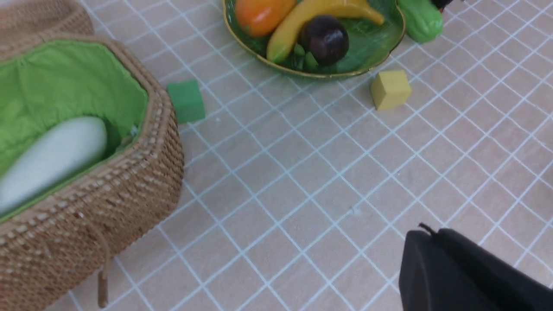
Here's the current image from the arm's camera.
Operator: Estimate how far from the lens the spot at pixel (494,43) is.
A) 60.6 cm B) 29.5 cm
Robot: A
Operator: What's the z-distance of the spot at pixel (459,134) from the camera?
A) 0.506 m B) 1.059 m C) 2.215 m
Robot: A
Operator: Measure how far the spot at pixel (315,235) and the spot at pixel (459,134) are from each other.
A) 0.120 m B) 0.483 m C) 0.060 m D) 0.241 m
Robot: D
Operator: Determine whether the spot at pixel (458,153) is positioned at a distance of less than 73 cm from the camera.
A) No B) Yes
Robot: B
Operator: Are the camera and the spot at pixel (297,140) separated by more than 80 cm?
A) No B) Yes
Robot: A
